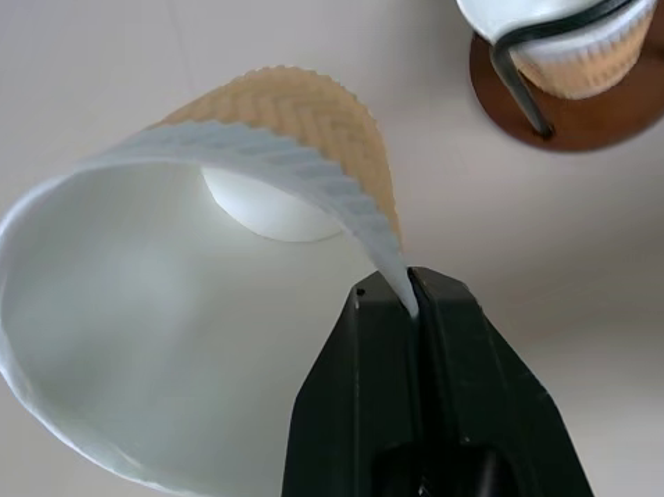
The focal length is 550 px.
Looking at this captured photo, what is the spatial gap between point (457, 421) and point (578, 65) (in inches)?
6.97

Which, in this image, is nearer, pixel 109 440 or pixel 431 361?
pixel 431 361

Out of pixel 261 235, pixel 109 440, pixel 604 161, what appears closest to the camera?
pixel 109 440

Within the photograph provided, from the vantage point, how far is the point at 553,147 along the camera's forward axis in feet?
0.86

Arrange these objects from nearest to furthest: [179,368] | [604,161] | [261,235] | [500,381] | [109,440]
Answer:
[500,381] < [109,440] < [179,368] < [261,235] < [604,161]

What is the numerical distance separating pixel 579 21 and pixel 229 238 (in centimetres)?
12.0

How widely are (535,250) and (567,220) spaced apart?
0.02 metres

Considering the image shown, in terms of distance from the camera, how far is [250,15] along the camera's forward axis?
361 millimetres

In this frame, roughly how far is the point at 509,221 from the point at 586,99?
69 millimetres

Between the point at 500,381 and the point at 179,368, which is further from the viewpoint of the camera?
the point at 179,368

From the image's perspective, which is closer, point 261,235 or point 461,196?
point 261,235

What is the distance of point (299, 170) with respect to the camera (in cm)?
7.6

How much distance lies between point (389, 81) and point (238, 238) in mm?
182

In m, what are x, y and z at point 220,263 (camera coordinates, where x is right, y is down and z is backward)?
(-0.032, 0.004, -0.159)

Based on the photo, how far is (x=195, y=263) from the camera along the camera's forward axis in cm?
15.2

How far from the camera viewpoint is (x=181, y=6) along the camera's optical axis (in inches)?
15.42

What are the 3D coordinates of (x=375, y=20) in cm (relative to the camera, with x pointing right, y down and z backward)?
(2.6, -13.3, -31.7)

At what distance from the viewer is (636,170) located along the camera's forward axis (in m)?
0.25

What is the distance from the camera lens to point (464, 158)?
0.954 ft

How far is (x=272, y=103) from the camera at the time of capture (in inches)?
3.63

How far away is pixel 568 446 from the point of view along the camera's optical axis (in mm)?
62

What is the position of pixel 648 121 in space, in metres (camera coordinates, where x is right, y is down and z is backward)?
(0.142, -0.057, -0.241)

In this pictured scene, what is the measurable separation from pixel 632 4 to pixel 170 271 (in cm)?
14.9
